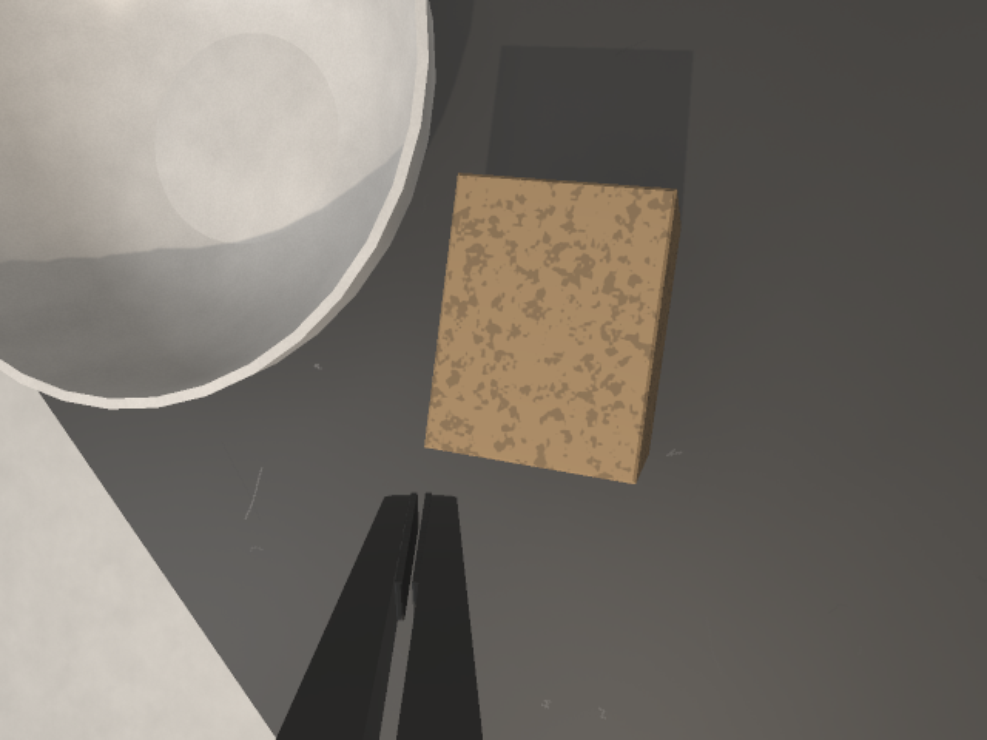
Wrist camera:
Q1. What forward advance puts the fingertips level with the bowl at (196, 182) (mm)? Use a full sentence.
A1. The along-axis distance from the fingertips to the bowl at (196, 182) works out to 187 mm.

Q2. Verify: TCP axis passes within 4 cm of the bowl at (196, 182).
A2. no

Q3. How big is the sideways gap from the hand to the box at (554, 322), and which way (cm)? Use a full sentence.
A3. The lateral offset of the box at (554, 322) from the gripper fingertips is 2.5 cm to the right.

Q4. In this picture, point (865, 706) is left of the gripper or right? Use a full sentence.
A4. In this image, point (865, 706) sits on the gripper's right.

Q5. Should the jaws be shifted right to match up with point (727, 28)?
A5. yes

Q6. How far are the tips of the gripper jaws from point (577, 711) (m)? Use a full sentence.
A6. Right now, point (577, 711) is 0.170 m from the gripper tips.

